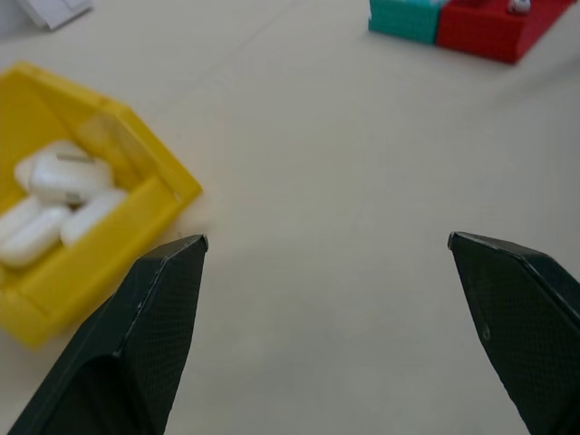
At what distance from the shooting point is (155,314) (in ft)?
0.212

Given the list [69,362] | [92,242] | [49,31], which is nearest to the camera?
[69,362]

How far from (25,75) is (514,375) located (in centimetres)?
32.9

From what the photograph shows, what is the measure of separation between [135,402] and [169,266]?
0.025 metres

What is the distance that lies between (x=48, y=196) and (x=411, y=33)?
1.119 feet

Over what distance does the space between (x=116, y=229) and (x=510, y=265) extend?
18.9cm

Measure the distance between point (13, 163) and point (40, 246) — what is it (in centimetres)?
8.6

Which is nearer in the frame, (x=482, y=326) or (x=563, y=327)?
(x=563, y=327)

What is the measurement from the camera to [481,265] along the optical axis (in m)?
0.085

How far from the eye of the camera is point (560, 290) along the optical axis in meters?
0.064

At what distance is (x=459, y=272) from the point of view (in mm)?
96

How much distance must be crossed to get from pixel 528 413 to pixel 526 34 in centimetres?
31.8

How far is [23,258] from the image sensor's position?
0.233 m

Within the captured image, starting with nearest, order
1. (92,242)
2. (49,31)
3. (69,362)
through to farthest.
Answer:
(69,362) → (92,242) → (49,31)

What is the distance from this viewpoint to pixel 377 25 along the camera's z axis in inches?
14.22

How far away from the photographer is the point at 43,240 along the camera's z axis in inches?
9.37

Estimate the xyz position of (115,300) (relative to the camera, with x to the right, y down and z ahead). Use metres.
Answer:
(-0.031, 0.014, 0.063)

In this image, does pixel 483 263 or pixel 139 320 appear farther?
pixel 483 263

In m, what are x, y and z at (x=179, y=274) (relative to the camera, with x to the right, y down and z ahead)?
(-0.024, 0.012, 0.078)

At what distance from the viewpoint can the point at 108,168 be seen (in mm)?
267

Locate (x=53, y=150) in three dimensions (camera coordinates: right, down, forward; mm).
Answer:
(-182, -53, 270)

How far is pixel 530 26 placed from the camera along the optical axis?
0.282 metres
